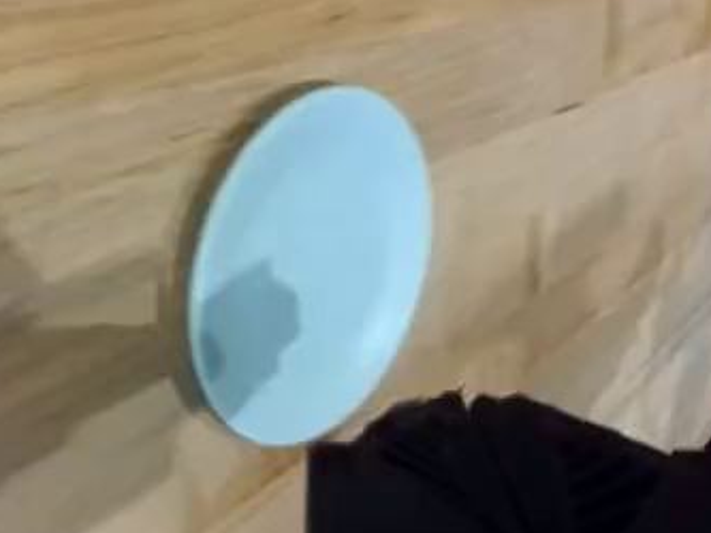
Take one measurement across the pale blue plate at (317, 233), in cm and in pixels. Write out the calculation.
Real size ≈ 11.3 cm
Edges: (265, 444), (354, 88)
Size in pixels = √((354 - 265)² + (444 - 88)²) = 367 px
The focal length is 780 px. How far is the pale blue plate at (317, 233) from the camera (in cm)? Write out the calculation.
Depth = focal length · real size / size in pixels = 780 · 11.3 / 367 = 24.0 cm
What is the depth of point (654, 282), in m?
0.545
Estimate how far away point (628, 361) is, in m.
0.556
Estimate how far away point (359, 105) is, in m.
0.234
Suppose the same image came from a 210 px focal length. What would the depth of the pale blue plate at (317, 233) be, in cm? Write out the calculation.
Depth = focal length · real size / size in pixels = 210 · 11.3 / 367 = 6.5 cm
